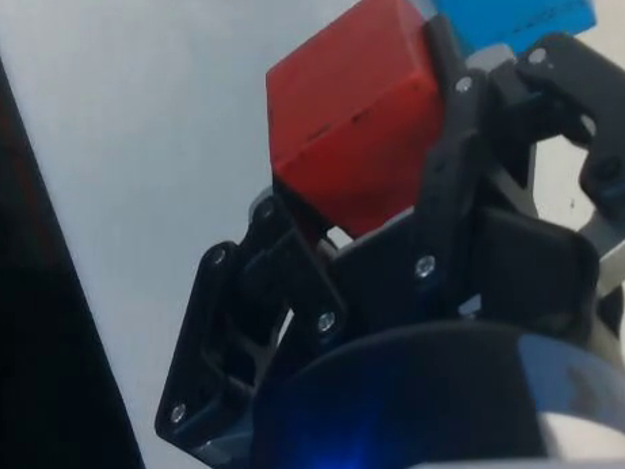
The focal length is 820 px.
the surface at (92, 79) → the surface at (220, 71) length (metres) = 0.07
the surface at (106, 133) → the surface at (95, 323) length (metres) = 0.20
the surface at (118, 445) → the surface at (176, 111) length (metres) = 0.38
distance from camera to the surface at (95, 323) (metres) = 0.60
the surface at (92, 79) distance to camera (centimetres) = 43
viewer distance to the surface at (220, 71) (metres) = 0.41
